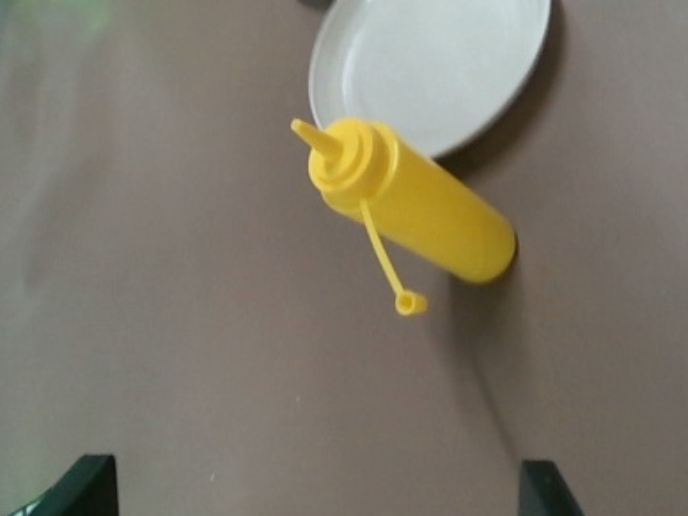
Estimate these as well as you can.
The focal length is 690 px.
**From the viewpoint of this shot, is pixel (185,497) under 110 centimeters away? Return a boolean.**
True

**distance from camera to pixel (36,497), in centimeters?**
65.4 centimeters

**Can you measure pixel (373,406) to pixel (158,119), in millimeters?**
406 millimeters

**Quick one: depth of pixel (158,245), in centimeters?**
64.3 centimeters

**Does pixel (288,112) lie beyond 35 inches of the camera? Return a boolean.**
False

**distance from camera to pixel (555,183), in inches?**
16.1 inches

